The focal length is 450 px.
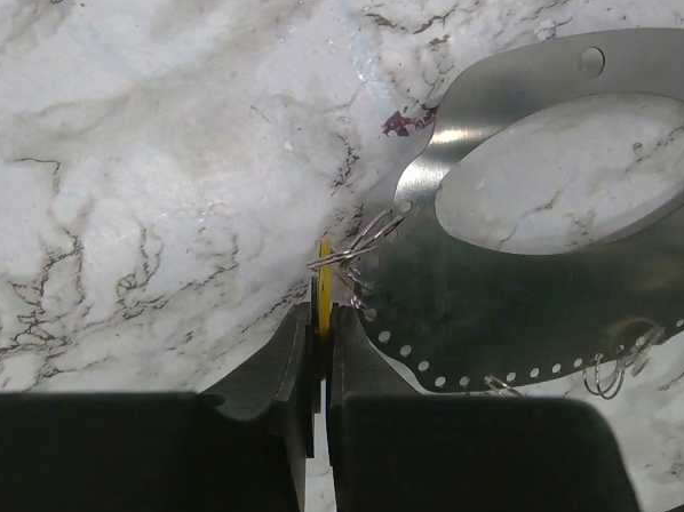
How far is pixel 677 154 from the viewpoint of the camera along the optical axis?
168 millimetres

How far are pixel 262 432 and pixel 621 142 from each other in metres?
0.17

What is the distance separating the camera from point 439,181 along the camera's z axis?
15.6 cm

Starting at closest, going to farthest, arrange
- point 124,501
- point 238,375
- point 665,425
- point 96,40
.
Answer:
point 124,501, point 238,375, point 96,40, point 665,425

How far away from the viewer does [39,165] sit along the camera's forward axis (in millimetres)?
154

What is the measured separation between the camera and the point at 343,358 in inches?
3.74

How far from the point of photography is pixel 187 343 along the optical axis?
0.556 ft

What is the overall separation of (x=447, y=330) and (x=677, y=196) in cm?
10.5

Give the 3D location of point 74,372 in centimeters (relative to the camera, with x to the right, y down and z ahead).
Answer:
(-10.1, 4.4, 16.9)

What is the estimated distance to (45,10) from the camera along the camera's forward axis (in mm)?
145

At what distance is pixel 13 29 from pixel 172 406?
166 mm

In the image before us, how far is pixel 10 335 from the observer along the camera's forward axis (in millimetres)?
164

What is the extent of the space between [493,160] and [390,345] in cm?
7.7

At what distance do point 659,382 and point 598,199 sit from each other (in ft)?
0.28

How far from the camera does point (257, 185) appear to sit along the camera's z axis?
0.16 metres

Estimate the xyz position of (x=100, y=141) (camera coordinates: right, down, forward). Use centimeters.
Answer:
(-8.3, -3.9, 15.3)

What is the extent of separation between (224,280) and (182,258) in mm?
17

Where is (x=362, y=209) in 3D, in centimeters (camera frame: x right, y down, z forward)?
(0.7, -1.7, 16.4)

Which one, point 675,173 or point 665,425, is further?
point 665,425

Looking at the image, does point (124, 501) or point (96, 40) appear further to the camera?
point (96, 40)

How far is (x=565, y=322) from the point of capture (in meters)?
0.17

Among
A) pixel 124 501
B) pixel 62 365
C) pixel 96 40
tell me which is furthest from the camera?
pixel 62 365

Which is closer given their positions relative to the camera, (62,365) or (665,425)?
(62,365)
